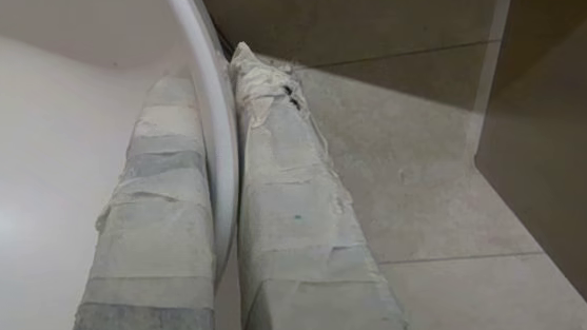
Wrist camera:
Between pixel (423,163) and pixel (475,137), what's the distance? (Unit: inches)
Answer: 3.5 in.
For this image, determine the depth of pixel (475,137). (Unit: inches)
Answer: 44.8 in.
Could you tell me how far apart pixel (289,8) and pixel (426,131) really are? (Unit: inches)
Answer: 11.6 in.
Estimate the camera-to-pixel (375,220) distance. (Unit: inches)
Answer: 45.2 in.
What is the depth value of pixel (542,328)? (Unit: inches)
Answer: 47.2 in.
